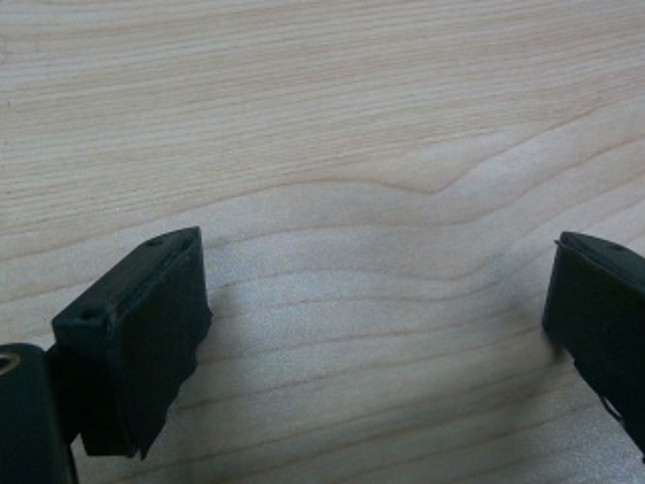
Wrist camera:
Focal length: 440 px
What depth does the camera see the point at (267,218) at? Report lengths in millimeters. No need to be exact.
119mm
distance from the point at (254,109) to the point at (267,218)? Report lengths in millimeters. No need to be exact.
38mm
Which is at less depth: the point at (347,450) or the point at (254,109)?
the point at (347,450)
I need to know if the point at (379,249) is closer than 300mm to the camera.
yes
